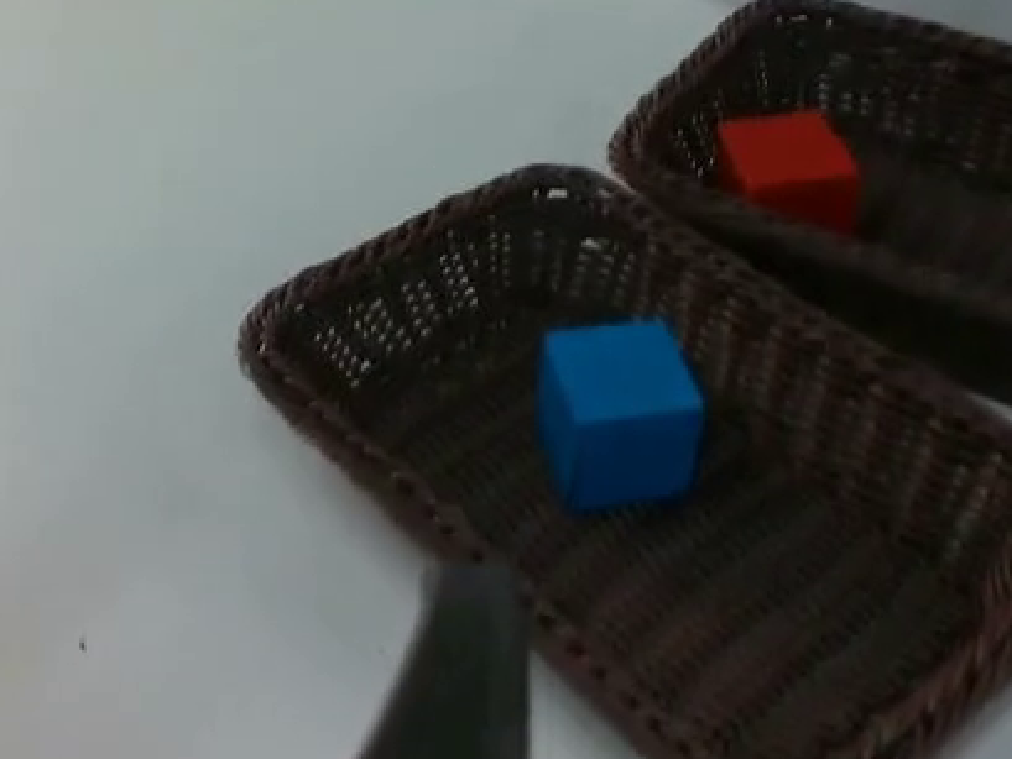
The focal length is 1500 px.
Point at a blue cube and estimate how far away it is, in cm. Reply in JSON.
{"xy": [619, 411], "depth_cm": 54.6}
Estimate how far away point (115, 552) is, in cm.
58.7
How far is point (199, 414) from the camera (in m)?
0.645
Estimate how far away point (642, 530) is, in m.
0.569
